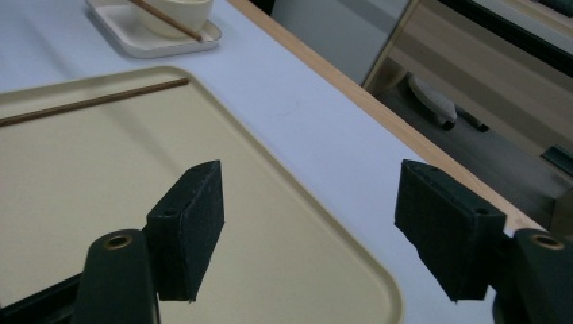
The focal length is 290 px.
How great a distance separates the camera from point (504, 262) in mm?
67

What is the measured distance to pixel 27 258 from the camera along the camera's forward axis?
20.0cm

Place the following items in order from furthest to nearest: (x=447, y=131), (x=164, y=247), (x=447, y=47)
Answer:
(x=447, y=131) → (x=447, y=47) → (x=164, y=247)

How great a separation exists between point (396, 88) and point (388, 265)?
6.094ft

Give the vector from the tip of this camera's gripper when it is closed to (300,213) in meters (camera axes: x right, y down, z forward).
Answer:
(0.007, 0.043, 0.181)

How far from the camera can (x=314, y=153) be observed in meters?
0.363

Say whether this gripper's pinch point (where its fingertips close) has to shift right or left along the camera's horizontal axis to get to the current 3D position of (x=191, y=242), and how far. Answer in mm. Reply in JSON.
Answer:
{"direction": "left", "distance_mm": 32}

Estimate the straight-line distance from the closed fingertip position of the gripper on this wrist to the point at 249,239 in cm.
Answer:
16.3

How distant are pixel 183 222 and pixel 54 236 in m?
0.209

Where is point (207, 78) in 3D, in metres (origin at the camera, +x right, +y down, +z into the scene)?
(-0.104, -0.113, 0.394)

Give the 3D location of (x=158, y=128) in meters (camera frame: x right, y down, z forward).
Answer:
(-0.133, -0.036, 0.309)

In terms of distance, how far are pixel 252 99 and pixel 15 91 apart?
242 mm

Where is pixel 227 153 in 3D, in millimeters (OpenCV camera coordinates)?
(-62, -10, 316)

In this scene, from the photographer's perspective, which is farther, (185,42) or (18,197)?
(185,42)

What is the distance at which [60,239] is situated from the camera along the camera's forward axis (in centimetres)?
21.3

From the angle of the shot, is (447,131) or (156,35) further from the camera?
(447,131)

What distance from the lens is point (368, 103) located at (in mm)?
518

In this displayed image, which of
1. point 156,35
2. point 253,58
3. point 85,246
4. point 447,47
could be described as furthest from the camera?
point 447,47

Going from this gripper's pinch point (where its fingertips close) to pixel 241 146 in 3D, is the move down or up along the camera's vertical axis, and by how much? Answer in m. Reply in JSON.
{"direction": "up", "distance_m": 0.026}

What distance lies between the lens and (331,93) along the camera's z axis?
465mm

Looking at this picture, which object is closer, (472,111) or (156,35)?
(156,35)

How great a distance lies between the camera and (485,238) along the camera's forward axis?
0.068m

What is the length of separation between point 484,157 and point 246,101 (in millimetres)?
1783

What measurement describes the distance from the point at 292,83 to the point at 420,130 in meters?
1.442

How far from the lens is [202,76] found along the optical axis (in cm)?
39.5

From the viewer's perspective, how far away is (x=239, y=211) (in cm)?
27.4

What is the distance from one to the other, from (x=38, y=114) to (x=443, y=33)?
55.00 inches
